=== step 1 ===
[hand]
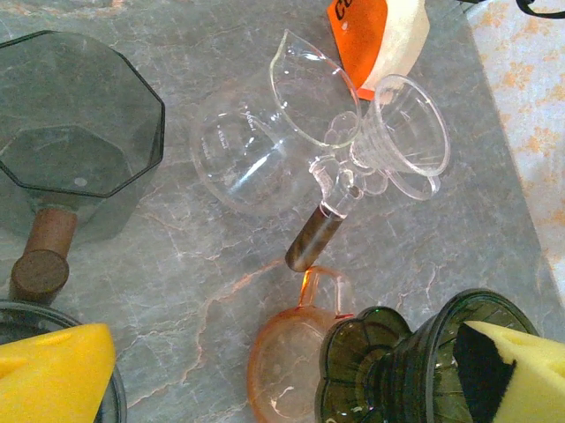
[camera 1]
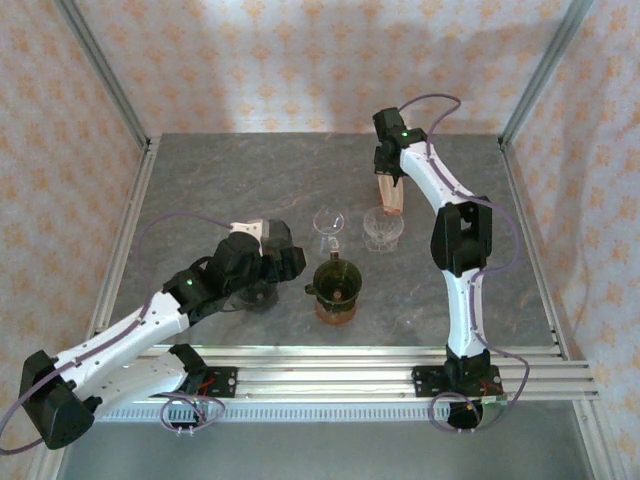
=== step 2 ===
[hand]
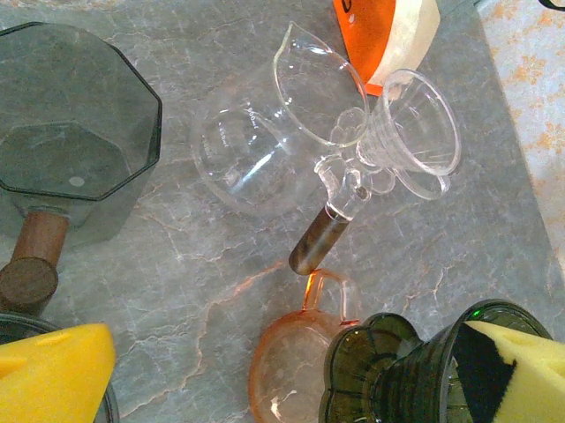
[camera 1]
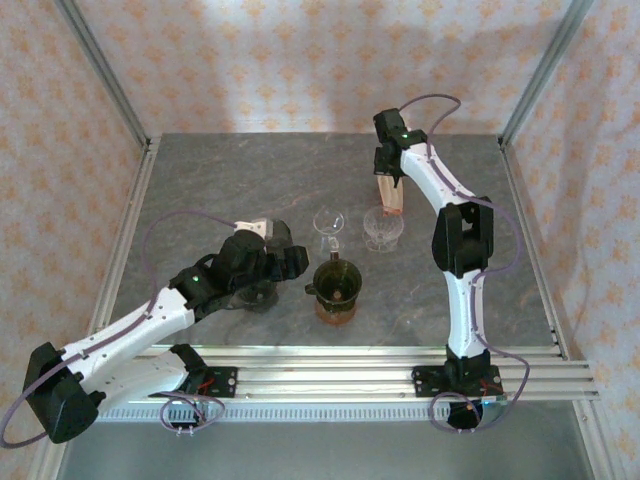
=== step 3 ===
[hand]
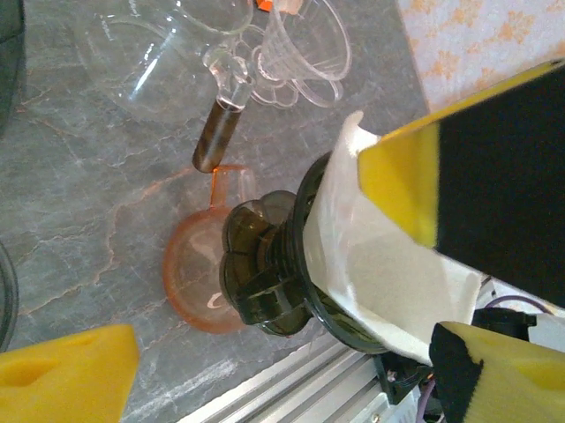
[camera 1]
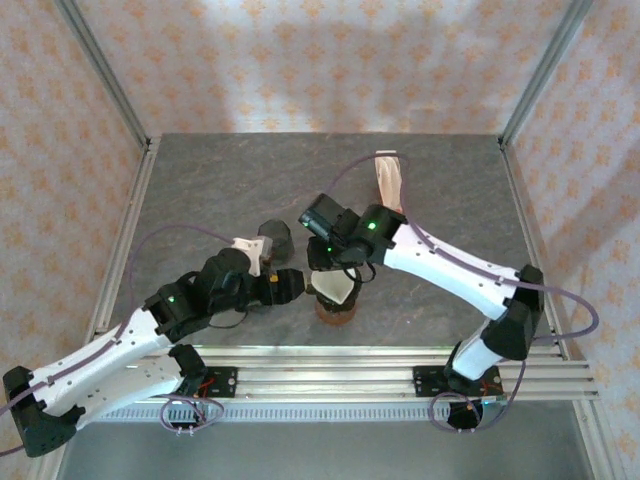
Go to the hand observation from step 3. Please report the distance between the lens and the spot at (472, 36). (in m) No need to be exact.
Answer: 0.65
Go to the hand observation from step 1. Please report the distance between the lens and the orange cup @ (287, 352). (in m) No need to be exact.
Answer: 0.28
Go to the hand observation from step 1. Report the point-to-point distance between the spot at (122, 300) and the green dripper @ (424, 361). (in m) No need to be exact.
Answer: 0.19
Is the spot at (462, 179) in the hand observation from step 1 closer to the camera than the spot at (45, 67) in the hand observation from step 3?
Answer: no
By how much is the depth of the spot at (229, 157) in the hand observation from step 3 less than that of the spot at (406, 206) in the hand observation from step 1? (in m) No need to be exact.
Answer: 0.08
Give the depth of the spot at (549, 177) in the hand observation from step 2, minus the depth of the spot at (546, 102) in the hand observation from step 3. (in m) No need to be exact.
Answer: 0.56
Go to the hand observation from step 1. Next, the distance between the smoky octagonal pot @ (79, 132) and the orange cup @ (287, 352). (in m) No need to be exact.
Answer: 0.22
